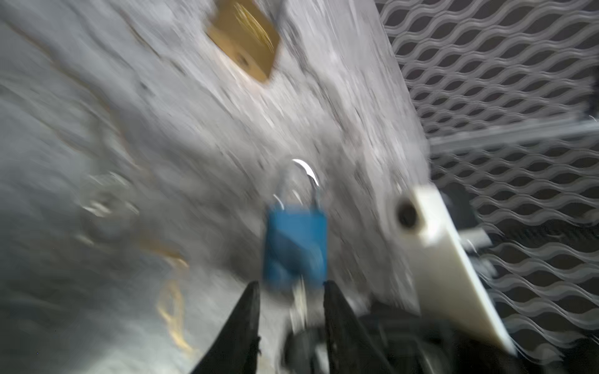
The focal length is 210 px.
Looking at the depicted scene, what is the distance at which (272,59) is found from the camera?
17.7 cm

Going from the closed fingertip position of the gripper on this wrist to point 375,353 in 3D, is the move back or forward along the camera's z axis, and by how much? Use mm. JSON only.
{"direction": "back", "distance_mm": 36}

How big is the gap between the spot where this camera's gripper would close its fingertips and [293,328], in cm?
2.8

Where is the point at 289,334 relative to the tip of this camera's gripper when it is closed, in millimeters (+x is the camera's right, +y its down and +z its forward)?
(-2, 24, 11)

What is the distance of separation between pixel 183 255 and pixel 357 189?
0.785 ft

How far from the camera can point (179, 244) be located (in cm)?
12.4

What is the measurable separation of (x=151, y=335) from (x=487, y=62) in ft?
2.567

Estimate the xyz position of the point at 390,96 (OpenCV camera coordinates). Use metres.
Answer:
(0.216, -0.166, 0.470)

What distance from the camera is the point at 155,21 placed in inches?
4.94

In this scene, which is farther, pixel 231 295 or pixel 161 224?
pixel 231 295

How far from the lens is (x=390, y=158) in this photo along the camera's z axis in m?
0.428

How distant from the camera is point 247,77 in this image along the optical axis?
0.569 ft

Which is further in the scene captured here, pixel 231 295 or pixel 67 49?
pixel 231 295

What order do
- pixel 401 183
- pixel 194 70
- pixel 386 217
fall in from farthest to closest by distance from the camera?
pixel 401 183
pixel 386 217
pixel 194 70

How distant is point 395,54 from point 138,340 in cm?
69.2

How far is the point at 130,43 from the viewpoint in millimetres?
115

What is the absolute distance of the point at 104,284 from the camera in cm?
9.9

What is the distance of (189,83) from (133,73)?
0.100 feet

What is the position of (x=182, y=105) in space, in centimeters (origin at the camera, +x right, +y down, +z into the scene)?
(-7.1, -4.1, 13.3)

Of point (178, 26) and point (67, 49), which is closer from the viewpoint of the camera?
point (67, 49)

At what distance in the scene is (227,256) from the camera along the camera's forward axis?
0.478 feet

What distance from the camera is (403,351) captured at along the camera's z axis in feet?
0.335

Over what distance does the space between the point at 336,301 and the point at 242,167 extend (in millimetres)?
112

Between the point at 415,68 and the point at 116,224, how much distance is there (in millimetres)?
706

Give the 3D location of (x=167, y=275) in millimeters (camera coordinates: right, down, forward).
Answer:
(-72, 53, 118)

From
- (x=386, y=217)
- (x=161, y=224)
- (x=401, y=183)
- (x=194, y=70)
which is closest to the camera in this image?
(x=161, y=224)

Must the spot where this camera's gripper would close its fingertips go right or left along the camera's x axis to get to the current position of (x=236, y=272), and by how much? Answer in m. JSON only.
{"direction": "left", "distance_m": 0.041}
